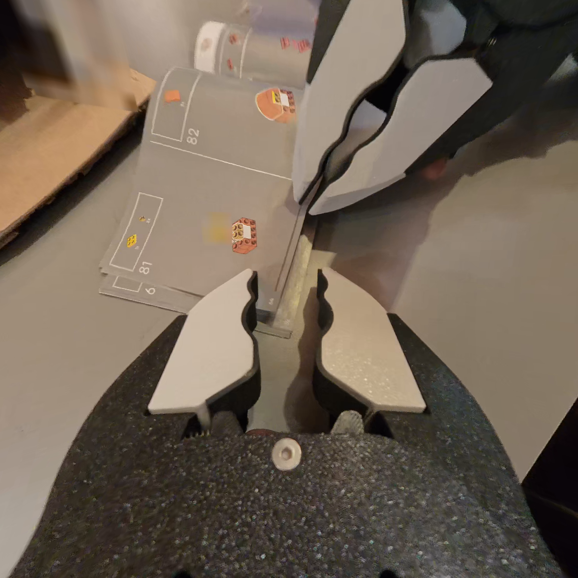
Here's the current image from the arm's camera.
- closer: the spot at (408, 191) or the spot at (155, 547): spot at (155, 547)
- the spot at (330, 276) depth estimate (millimeters): 116
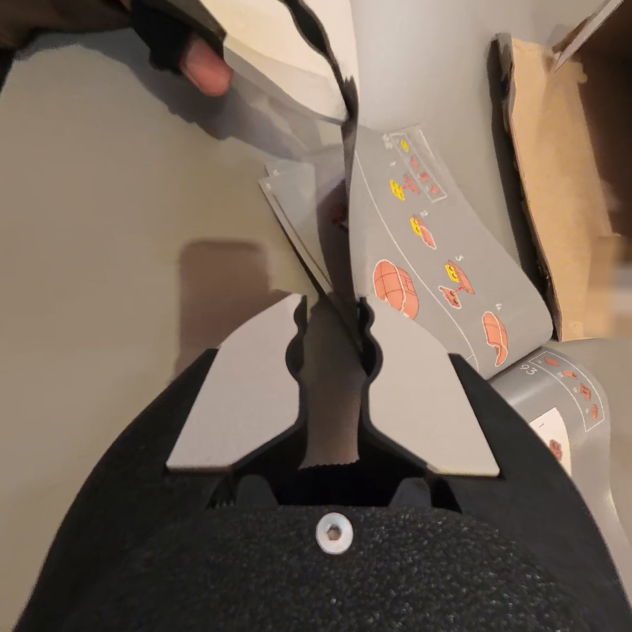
- closer: the spot at (613, 92) or the spot at (413, 280): spot at (413, 280)
- the spot at (570, 366) depth estimate (millimeters): 185
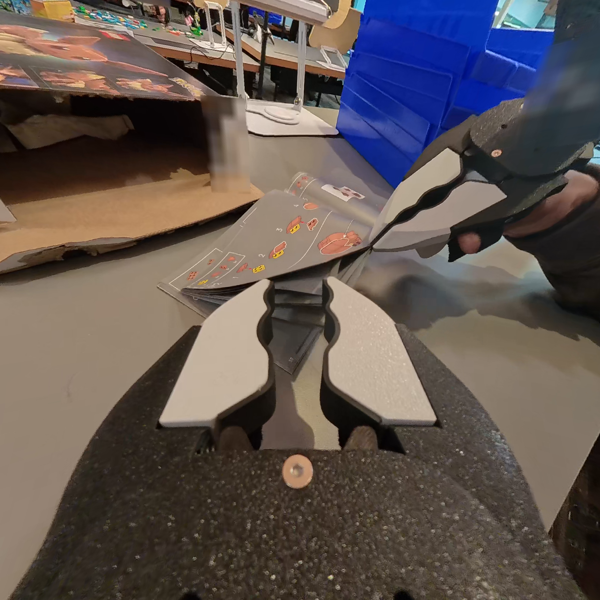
- closer: the spot at (345, 223) or the spot at (412, 131): spot at (345, 223)
- the spot at (96, 22) depth estimate (millimeters): 1156
